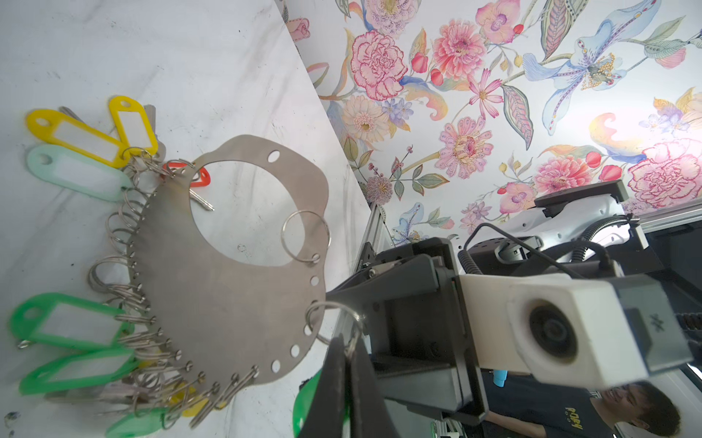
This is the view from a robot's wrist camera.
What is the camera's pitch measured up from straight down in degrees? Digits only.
68
